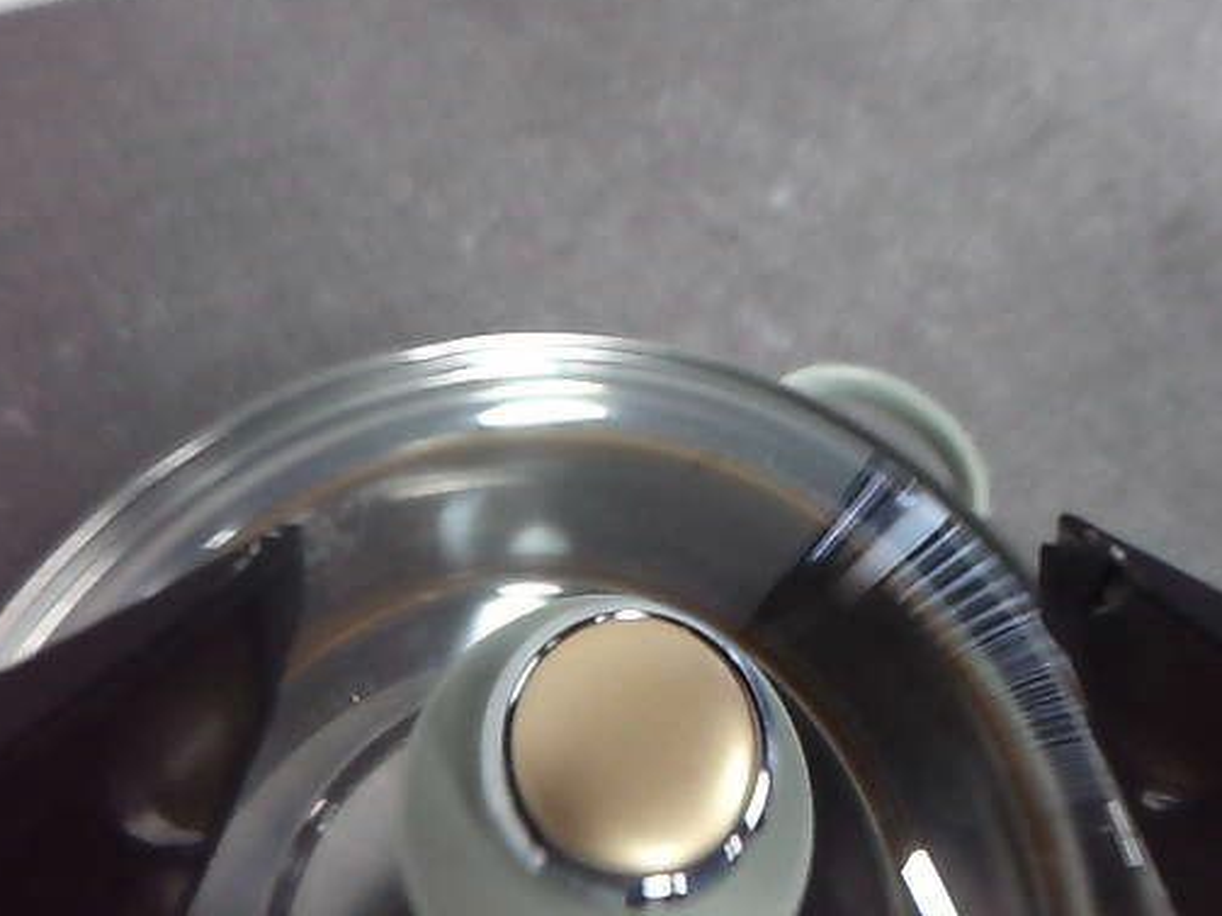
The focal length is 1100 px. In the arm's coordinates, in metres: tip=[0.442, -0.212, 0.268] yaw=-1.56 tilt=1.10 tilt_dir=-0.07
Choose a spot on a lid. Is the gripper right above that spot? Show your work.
Lid: at (479, 484)
Where the gripper would land: (624, 748)
Error right in the image ~ -0.032 m
Error up in the image ~ 0.093 m
Image right, in the arm's axes = (cos(yaw), sin(yaw)) = (cos(-1.56), sin(-1.56)) = (0.011, -1.000)
Image up, in the arm's axes = (-sin(yaw), cos(yaw)) = (1.000, 0.011)
Move = error right * image right + error up * image up = -0.032 * (0.011, -1.000) + 0.093 * (1.000, 0.011) = (0.093, 0.033) m
New position = tip + move = (0.442, -0.212) + (0.093, 0.033) = (0.535, -0.179) m
Length of the move = sqrt(0.093**2 + 0.033**2) = 0.099 m
Lined up (within 0.02 m)? 0.099 >= 0.02, so no
